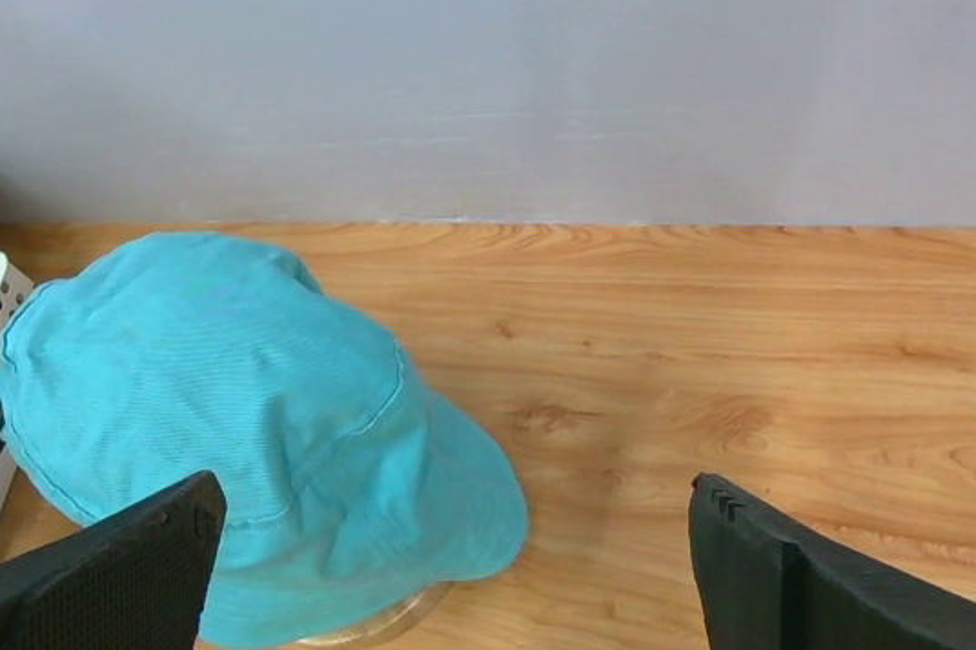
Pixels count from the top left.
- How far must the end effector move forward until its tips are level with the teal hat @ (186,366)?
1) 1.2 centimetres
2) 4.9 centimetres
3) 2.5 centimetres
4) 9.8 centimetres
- 4)
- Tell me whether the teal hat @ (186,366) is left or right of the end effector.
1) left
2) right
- 1)
